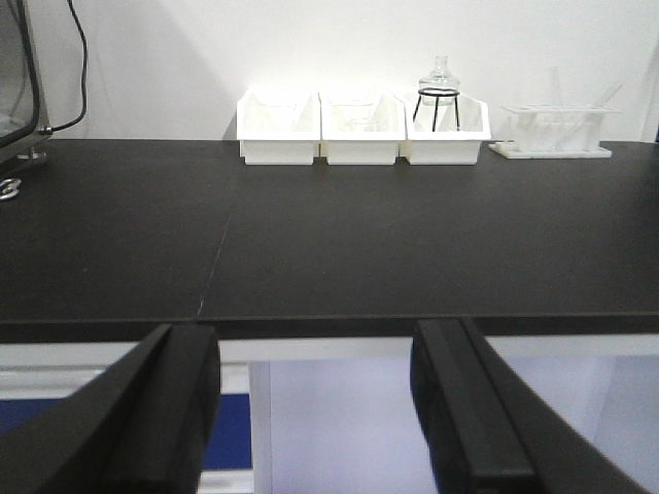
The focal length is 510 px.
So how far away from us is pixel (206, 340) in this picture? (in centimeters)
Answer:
About 11.2 cm
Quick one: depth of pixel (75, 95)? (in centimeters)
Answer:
About 108.2 cm
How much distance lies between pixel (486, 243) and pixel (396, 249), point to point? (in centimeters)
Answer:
About 11.5 cm
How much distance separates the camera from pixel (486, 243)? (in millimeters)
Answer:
About 628 mm
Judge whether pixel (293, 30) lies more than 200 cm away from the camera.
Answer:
No
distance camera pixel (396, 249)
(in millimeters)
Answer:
About 609 mm
